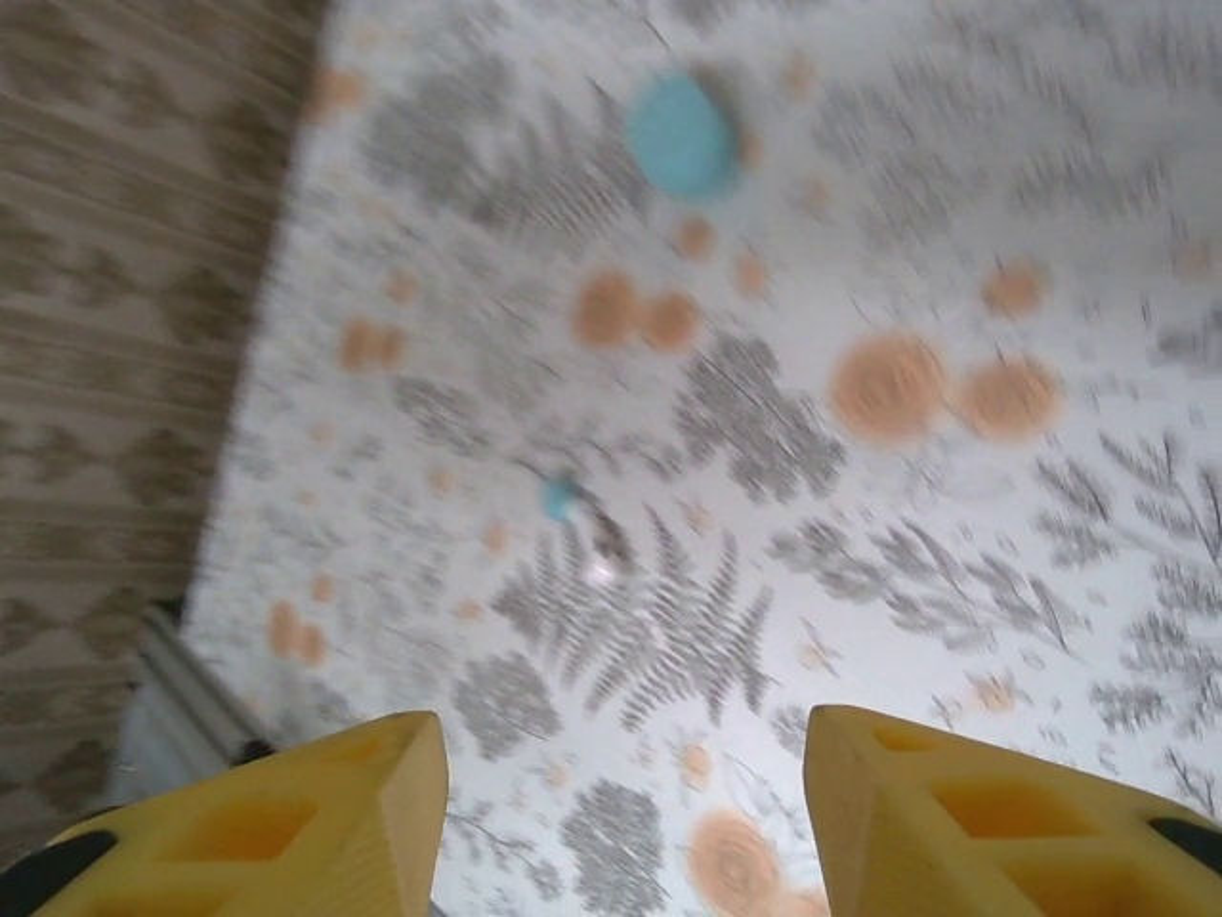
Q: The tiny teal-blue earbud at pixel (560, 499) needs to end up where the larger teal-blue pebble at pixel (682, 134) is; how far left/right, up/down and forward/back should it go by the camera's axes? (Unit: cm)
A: 5.5 to the right, 15.9 up and 3.7 back
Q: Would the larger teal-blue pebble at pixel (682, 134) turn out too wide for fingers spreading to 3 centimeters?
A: Yes
